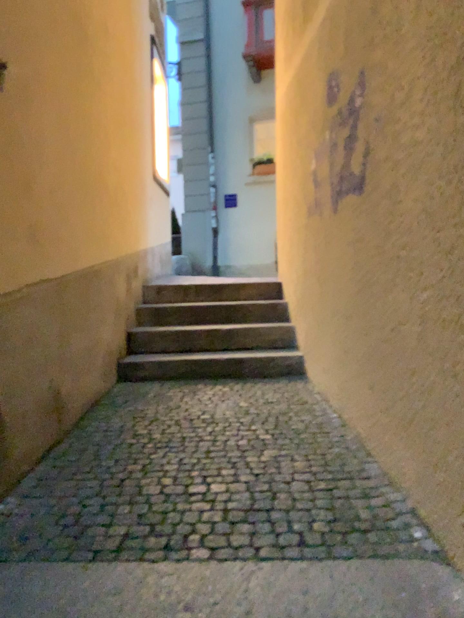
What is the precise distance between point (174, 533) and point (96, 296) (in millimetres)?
1997

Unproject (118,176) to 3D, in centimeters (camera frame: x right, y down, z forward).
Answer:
(-88, -99, 396)

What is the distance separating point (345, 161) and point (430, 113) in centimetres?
84

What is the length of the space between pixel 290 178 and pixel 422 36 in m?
2.11

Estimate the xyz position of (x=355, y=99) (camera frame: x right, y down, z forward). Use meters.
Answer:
(0.49, -0.80, 1.98)

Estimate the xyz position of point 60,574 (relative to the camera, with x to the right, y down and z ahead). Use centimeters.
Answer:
(-46, 73, 136)

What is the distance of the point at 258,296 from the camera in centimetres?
440

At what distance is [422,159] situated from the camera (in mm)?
1378

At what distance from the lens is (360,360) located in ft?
6.70

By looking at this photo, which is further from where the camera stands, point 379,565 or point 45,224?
point 45,224

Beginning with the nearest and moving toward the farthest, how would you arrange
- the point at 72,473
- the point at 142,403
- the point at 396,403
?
1. the point at 396,403
2. the point at 72,473
3. the point at 142,403

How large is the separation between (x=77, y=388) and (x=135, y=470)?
89cm

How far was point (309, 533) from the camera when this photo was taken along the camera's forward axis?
156 cm

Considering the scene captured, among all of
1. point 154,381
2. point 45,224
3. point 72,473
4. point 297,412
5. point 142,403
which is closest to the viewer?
point 72,473

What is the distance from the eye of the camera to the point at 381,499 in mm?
1742

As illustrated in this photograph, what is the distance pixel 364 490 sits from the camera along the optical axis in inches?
71.7

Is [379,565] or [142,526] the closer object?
[379,565]

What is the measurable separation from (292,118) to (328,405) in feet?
6.16

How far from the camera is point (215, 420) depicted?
8.75 feet

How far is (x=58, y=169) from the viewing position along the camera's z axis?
2490mm

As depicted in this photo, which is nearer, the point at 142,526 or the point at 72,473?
the point at 142,526

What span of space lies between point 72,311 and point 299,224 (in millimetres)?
1469

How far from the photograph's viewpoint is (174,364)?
3580mm
